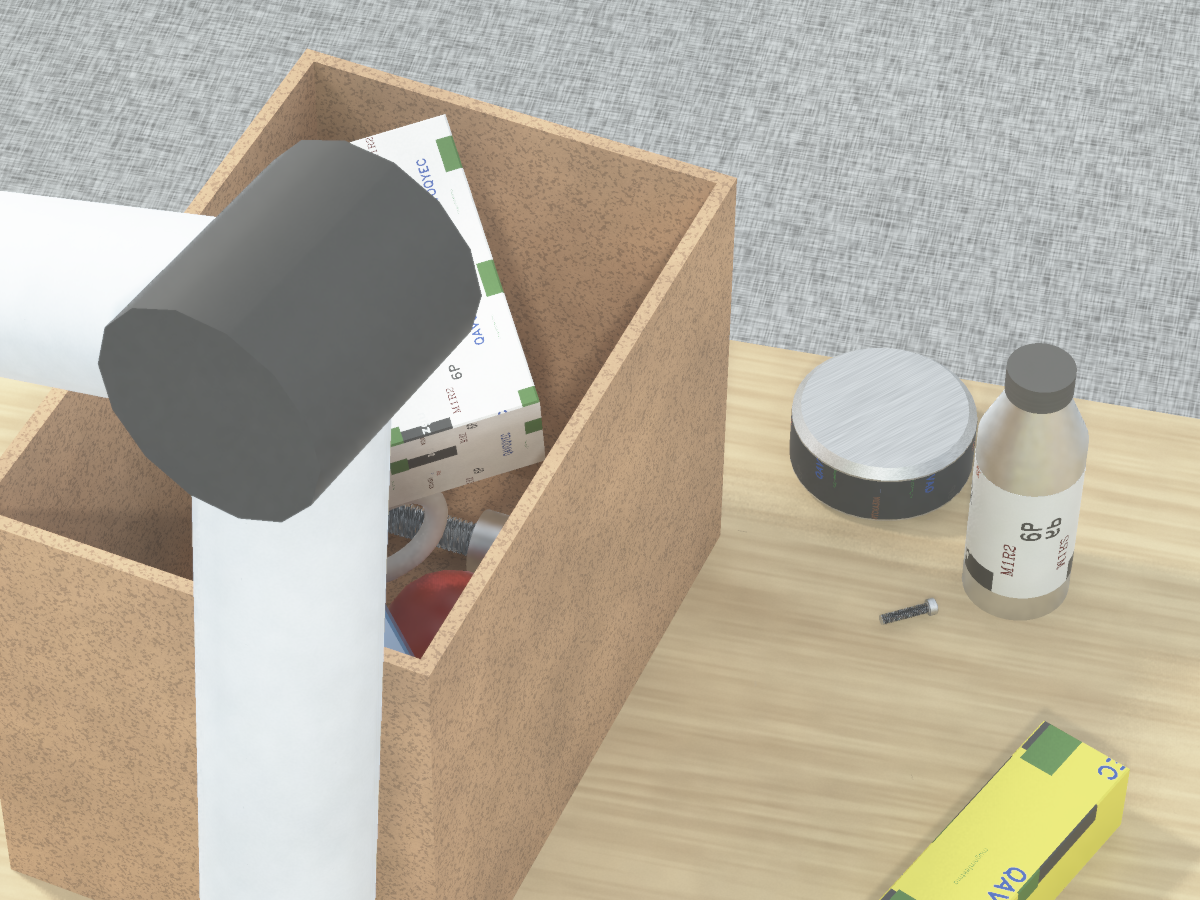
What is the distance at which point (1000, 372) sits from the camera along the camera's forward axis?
322.7cm

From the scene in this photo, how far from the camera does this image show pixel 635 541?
1.737 metres

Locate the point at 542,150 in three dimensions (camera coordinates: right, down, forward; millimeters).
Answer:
(-24, -127, 1741)

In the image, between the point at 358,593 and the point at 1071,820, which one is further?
the point at 1071,820

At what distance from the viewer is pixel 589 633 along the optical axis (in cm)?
171.3

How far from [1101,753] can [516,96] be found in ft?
5.861

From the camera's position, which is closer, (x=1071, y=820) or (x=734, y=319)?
(x=1071, y=820)

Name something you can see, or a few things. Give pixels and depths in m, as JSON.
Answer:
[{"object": "can", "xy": [882, 434], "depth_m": 1.869}]

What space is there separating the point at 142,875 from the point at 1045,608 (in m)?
0.426

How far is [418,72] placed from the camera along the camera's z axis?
3467 millimetres

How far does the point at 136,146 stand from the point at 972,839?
182.7 centimetres

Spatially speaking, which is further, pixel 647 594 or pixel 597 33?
pixel 597 33

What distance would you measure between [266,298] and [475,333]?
1.855 feet

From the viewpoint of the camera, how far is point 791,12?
352.6 centimetres

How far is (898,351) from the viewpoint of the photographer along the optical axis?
1906 millimetres

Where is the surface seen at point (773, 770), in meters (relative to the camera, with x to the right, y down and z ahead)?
(0.075, 0.139, 1.777)

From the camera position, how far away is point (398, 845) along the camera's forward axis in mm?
1605

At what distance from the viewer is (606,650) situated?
1747mm
